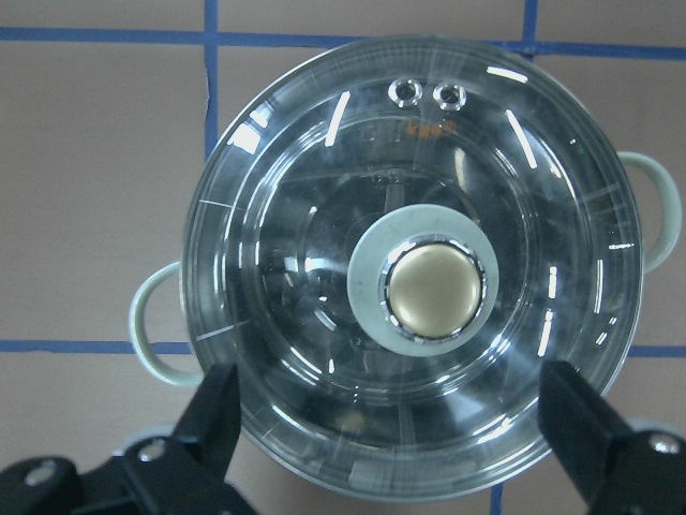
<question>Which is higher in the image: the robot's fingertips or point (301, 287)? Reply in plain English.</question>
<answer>Point (301, 287) is higher in the image.</answer>
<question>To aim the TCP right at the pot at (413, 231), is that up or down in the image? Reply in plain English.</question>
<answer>I'd say up.</answer>
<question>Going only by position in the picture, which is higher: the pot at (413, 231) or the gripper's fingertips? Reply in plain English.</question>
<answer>The pot at (413, 231) is higher in the picture.</answer>
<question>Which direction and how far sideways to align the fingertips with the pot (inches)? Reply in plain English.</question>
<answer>Roughly 0.5 in to the right for the pot.</answer>
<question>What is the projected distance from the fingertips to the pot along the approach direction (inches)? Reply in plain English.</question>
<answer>2.5 in.</answer>
